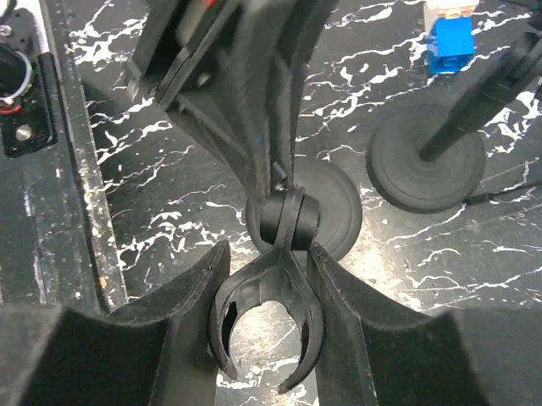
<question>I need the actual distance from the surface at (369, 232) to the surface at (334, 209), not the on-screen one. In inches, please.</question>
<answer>1.7 inches</answer>
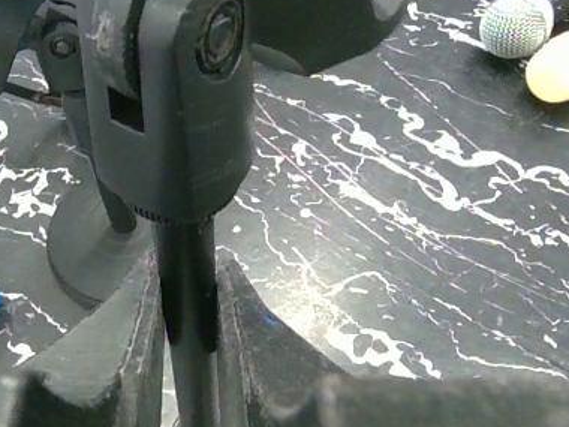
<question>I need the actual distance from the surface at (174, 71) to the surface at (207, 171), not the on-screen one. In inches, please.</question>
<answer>0.7 inches</answer>
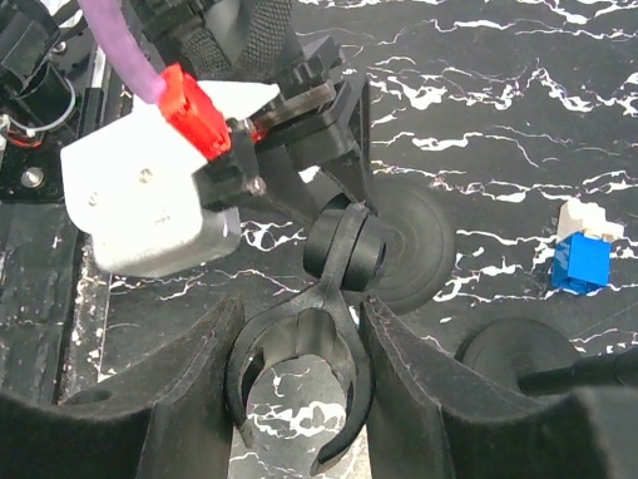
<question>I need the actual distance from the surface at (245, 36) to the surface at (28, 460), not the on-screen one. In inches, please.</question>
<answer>7.0 inches</answer>
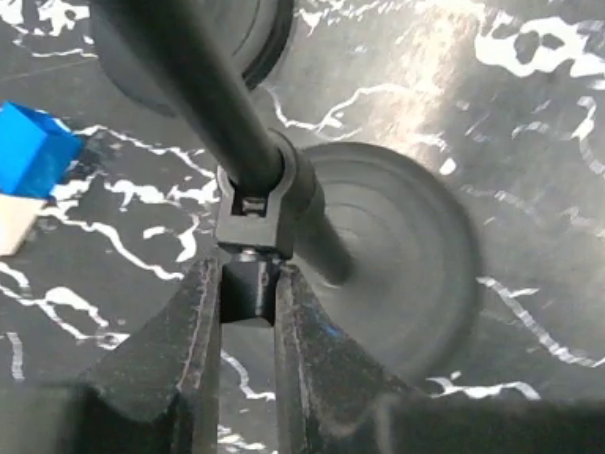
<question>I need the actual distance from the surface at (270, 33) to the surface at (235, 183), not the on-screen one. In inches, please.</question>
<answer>7.2 inches</answer>
